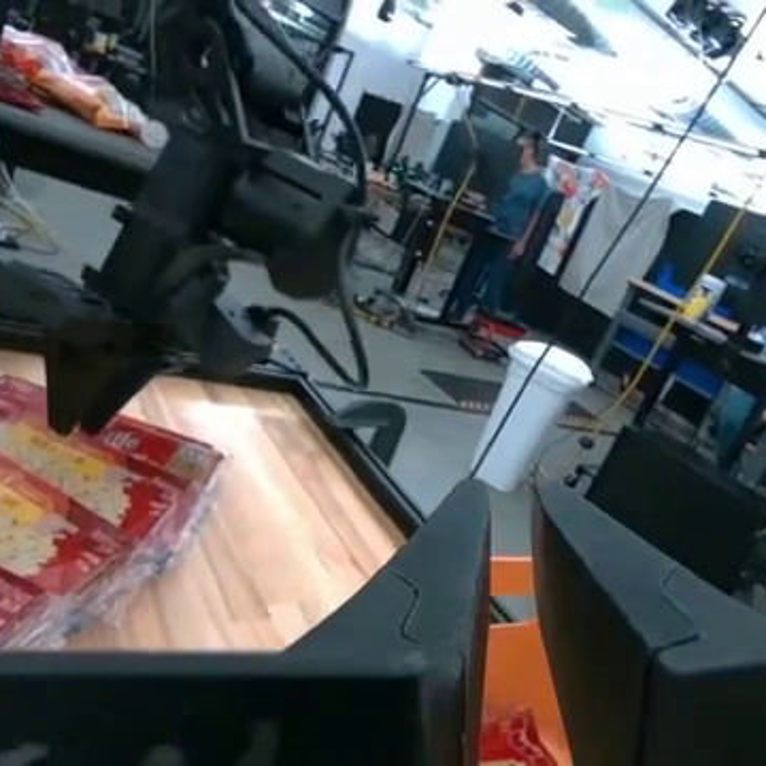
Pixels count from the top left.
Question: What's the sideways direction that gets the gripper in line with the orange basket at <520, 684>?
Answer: right

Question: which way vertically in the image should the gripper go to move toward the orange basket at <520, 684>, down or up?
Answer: down

